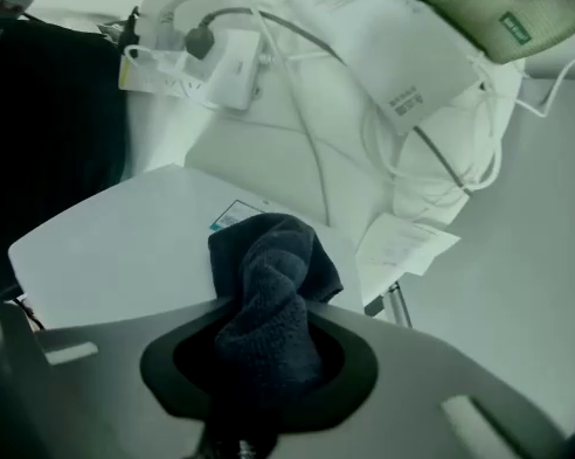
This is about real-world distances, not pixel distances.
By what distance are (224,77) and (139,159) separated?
0.851ft

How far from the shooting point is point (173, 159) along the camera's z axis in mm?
263

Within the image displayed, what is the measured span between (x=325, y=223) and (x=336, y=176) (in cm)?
7.3

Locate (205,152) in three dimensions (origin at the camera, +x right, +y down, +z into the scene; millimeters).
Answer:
(-134, -126, 251)

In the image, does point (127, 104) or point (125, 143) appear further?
point (125, 143)

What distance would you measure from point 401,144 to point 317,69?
0.145 m

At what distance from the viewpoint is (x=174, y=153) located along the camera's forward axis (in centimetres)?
25.8

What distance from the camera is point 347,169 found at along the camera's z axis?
0.753ft

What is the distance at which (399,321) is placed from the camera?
0.366 metres

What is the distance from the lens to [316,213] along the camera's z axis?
26.8cm

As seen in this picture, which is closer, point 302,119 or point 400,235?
point 302,119

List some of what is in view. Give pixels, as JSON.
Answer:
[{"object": "dark cloth", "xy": [274, 269]}, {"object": "microwave", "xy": [116, 256]}]

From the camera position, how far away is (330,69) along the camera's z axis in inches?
6.63

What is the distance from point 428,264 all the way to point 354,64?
0.320 metres

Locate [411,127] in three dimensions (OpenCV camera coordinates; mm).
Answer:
(146, -112, 162)

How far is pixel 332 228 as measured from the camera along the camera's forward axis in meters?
0.272

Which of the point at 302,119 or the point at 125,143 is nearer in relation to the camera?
the point at 302,119

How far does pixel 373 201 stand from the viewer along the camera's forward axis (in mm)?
242
